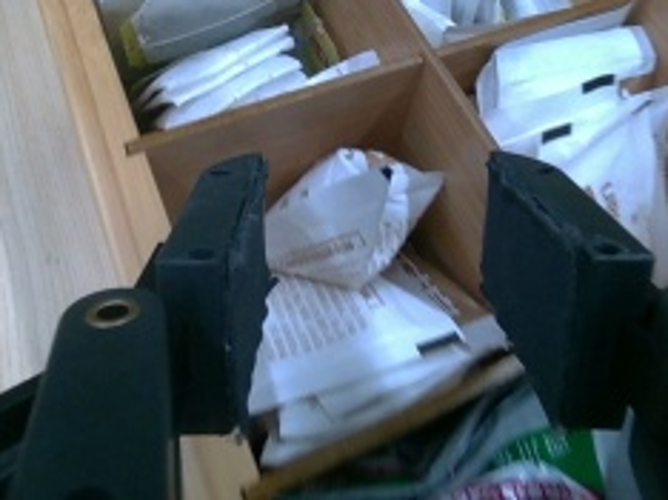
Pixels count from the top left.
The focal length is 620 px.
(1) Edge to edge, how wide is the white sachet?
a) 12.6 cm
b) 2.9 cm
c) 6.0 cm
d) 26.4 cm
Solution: b) 2.9 cm
